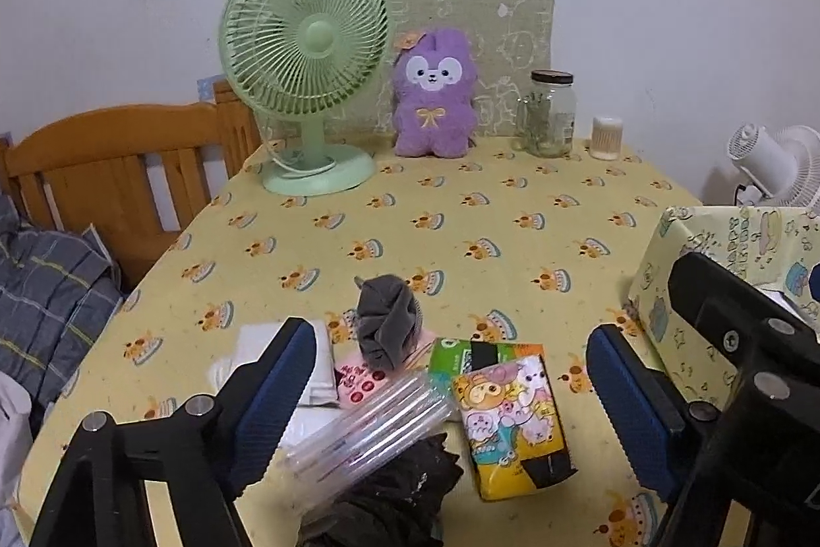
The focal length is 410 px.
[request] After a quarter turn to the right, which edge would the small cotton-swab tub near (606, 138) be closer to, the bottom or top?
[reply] bottom
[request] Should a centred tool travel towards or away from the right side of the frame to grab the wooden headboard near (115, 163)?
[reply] away from
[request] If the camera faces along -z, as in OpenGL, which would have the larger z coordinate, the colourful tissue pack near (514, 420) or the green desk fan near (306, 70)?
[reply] the colourful tissue pack
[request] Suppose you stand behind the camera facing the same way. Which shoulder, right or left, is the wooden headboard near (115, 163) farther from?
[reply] right
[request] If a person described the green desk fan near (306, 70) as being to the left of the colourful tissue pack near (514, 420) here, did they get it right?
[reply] yes
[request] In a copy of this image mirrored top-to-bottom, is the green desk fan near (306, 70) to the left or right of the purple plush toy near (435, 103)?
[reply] left
